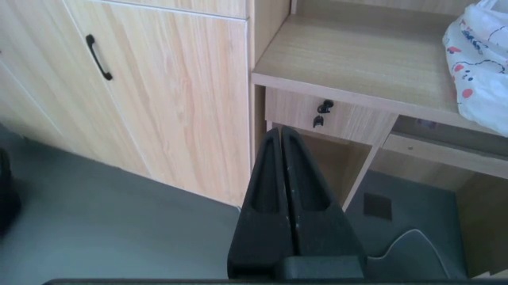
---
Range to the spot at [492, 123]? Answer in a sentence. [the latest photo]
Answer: I'd say 41.4 cm.
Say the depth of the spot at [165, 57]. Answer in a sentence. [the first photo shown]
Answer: The spot at [165, 57] sits about 55.5 cm away.
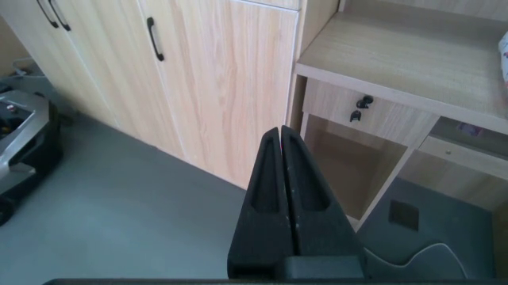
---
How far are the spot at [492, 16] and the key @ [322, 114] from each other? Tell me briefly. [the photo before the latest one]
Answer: ~32.6 cm
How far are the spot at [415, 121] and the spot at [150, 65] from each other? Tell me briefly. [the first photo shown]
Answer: 57.0 cm
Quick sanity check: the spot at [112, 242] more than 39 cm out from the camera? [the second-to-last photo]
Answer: yes
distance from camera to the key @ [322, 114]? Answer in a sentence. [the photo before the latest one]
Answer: The depth is 54.4 cm.
